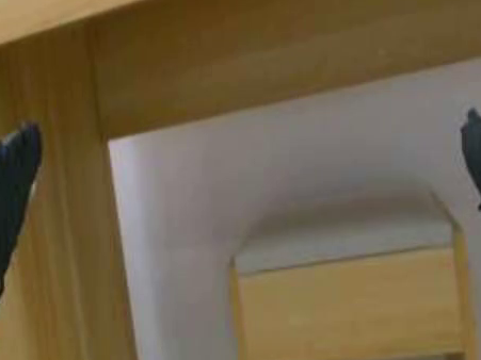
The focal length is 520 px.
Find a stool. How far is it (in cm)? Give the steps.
Position in the image: (351, 279)
Edges: (237, 351), (475, 326)
Apparent size = sqrt((475 - 237)^2 + (351 - 326)^2) = 239 px
Real size ≈ 33.2 cm
Distance from the camera = focal length * real size / apparent size = 520 * 33.2 / 239 = 72.2 cm
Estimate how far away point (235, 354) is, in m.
1.070
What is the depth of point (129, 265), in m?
1.139
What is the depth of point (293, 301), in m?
0.755
